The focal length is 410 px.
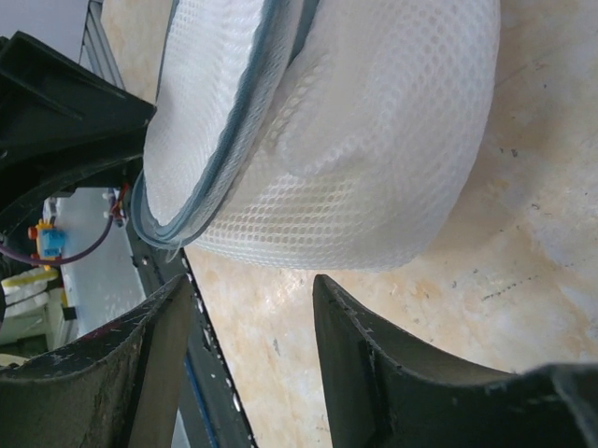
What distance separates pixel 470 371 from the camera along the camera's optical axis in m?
0.069

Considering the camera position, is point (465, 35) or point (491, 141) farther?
point (491, 141)

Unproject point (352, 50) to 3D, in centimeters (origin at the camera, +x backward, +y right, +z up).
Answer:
(-12.4, 1.6, 5.3)

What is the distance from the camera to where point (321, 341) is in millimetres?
129

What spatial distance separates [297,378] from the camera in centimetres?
27.5

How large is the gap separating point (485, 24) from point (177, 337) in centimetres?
13.0

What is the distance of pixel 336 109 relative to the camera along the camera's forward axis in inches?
5.05

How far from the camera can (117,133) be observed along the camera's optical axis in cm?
20.0

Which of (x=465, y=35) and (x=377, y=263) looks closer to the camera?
(x=465, y=35)

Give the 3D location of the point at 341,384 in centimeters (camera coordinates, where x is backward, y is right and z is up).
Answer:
(-10.0, 1.0, -3.9)

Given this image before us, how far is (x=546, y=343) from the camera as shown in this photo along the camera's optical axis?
0.160 m

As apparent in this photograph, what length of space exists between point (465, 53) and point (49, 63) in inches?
7.67

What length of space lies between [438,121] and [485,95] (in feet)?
0.052

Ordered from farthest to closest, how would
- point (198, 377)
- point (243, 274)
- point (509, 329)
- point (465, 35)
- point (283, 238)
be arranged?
1. point (198, 377)
2. point (243, 274)
3. point (509, 329)
4. point (283, 238)
5. point (465, 35)

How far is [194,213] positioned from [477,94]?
9.9 cm

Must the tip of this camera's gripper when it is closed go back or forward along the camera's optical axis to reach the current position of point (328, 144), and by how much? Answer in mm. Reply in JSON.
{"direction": "back", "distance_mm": 19}

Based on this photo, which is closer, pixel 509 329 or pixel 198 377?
pixel 509 329

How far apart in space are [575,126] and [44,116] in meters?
0.228

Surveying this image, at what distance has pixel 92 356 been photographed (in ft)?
0.237

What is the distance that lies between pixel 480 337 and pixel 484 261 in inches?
1.29

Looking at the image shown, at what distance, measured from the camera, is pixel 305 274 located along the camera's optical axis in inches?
10.37

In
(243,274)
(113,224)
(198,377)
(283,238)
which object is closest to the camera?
(283,238)

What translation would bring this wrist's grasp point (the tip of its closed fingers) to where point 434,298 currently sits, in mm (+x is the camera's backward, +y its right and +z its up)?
(-47, 80, -13)

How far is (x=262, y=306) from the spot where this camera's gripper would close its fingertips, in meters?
0.159

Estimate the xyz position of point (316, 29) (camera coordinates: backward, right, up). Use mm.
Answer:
(-121, 5, 58)

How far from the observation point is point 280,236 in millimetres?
145

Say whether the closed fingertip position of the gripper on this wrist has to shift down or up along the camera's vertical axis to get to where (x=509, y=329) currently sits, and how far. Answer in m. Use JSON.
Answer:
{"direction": "down", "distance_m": 0.021}
